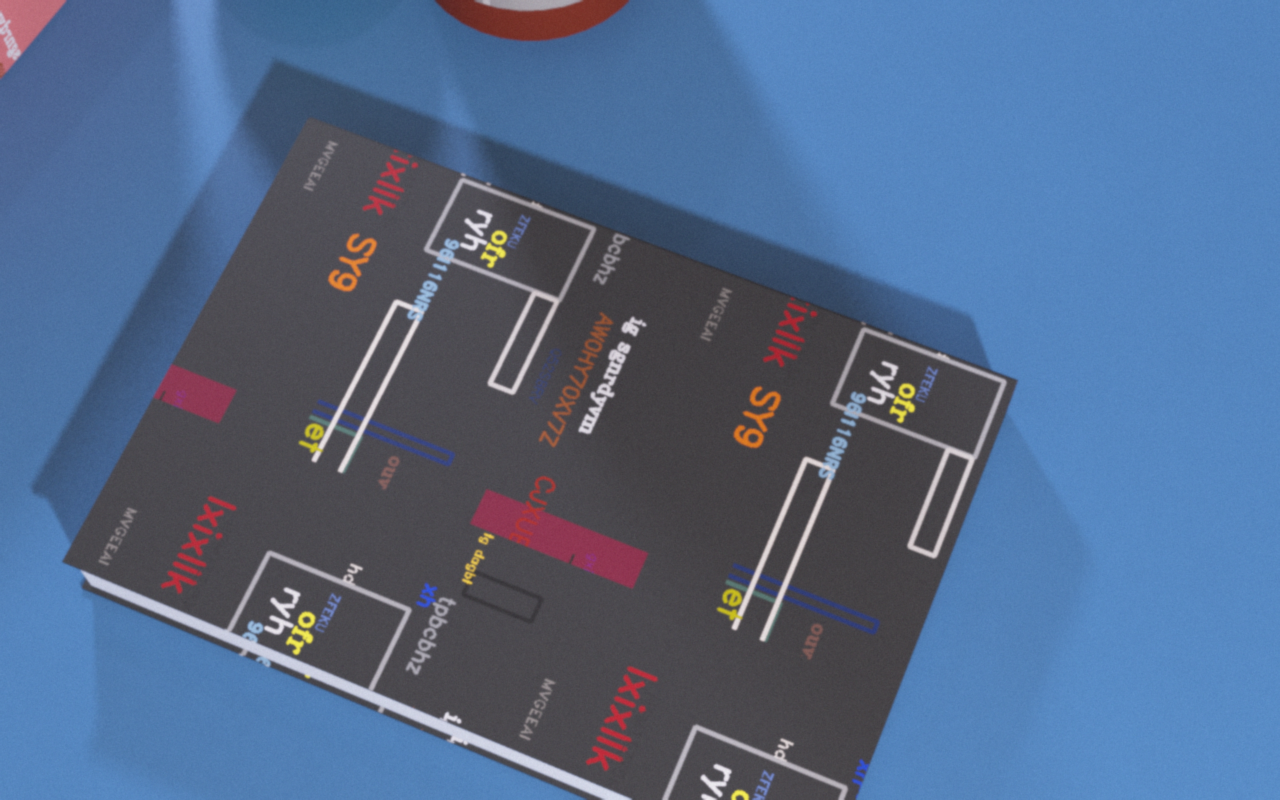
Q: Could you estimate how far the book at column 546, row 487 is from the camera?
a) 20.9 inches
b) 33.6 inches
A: a
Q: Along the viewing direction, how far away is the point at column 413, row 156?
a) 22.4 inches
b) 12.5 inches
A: a
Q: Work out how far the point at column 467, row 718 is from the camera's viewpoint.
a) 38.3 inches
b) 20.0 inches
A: b
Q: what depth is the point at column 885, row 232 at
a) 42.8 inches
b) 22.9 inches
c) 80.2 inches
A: b
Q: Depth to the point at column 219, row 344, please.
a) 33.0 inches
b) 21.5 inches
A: b
